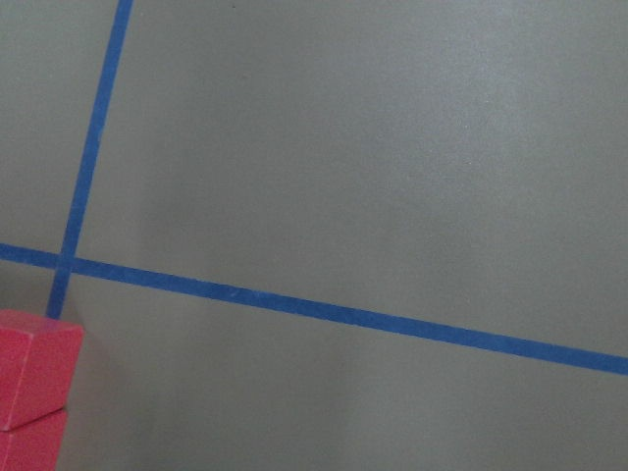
- the camera and the crossing at 65,264 less than 10 cm apart?
- No
- What's the distance from my viewpoint to the point at 158,91? In cm, please.
- Approximately 29.8 cm
- What depth would a depth sensor at the camera report for the point at 617,452? In cm, please.
- Approximately 25.5 cm
- How much distance separates the camera from the point at 187,281? In cm, please.
- Approximately 28.1 cm
- depth from camera for the point at 235,110
In cm, please.
- Approximately 29.3 cm
- Find the distance between the point at 71,269 and the camera. In cm, please.
- Approximately 28.7 cm
- Check whether the distance from the camera to the point at 528,439 exceeds 44 cm.
- No
- Report the depth value at the point at 168,332. In cm, please.
- Approximately 27.8 cm
